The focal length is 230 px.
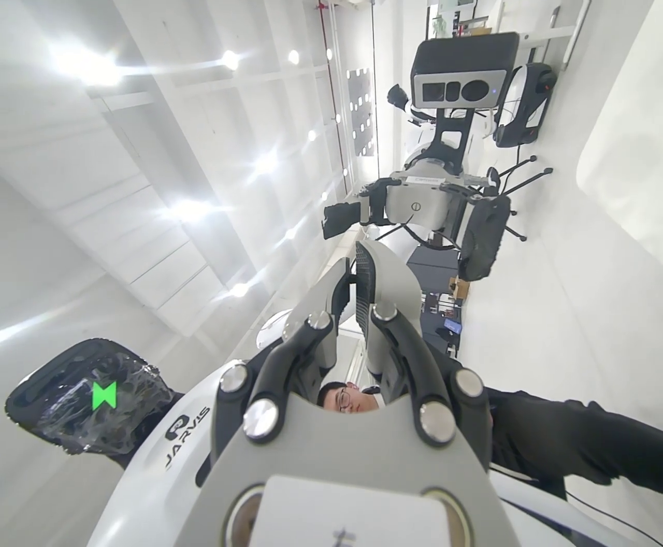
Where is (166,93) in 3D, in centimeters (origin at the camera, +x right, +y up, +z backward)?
(-227.0, 198.7, -282.5)

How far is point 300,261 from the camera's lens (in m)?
5.383

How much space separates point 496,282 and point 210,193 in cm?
421.0

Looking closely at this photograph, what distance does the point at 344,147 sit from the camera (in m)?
6.335

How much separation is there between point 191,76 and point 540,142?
4.197 meters

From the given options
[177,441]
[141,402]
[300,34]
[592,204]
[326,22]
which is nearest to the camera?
[177,441]

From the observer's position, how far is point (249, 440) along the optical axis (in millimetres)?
56

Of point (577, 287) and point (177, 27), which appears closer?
point (577, 287)

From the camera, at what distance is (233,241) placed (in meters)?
3.874

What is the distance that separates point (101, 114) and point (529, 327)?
4.657 meters

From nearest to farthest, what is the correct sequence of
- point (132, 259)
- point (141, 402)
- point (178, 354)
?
point (141, 402) < point (132, 259) < point (178, 354)

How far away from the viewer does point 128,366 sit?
464mm

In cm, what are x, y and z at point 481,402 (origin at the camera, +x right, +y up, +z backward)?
(3.5, -4.0, -6.3)

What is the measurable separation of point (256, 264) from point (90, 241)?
6.981 feet

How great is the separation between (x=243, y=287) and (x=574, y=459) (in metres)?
4.337

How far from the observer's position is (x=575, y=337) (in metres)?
1.383

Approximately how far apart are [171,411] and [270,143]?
464.8 cm

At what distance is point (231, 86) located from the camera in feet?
11.436

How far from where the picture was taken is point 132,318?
2.870 metres

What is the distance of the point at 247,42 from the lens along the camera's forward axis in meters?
3.649

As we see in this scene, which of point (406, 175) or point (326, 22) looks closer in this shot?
point (406, 175)

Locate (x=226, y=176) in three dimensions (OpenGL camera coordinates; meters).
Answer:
(-1.951, 1.237, -3.575)

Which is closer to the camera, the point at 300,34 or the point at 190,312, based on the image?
the point at 190,312
